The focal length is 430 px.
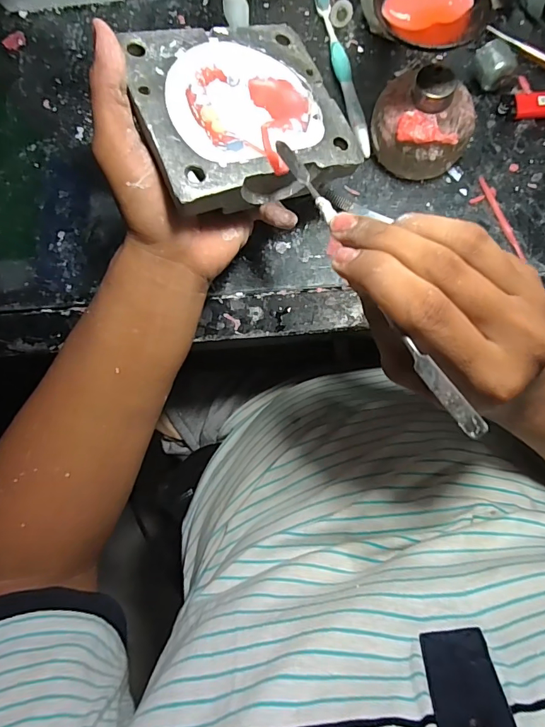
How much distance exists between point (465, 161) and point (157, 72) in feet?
0.798

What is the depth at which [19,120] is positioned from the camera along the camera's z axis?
37.1 centimetres

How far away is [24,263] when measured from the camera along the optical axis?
351mm

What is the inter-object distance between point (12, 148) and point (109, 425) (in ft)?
0.857

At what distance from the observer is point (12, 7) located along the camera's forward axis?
0.384 metres

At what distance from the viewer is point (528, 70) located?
328 mm

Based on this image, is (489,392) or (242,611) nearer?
(489,392)

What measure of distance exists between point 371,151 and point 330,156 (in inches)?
3.86

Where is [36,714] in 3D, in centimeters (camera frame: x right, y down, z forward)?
(-11.7, 17.4, 24.9)

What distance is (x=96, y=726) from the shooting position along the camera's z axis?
0.861ft

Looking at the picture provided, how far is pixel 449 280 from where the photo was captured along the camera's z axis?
0.540 ft

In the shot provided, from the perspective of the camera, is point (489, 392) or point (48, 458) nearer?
point (489, 392)

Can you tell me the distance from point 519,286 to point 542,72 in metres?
0.298

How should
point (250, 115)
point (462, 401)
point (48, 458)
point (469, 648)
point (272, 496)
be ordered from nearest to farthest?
point (462, 401) → point (469, 648) → point (250, 115) → point (48, 458) → point (272, 496)

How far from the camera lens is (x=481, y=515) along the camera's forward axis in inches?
10.89

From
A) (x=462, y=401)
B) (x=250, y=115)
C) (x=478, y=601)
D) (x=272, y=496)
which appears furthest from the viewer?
(x=272, y=496)

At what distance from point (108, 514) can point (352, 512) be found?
176 millimetres

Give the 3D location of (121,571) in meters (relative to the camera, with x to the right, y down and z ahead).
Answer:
(-0.328, 0.451, 1.040)

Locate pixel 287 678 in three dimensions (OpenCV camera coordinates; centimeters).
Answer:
(0.8, 13.9, 20.9)

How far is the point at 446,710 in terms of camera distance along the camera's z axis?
0.620 ft

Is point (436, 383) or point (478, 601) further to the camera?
point (478, 601)

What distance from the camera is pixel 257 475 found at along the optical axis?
14.04 inches

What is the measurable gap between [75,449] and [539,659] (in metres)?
0.276
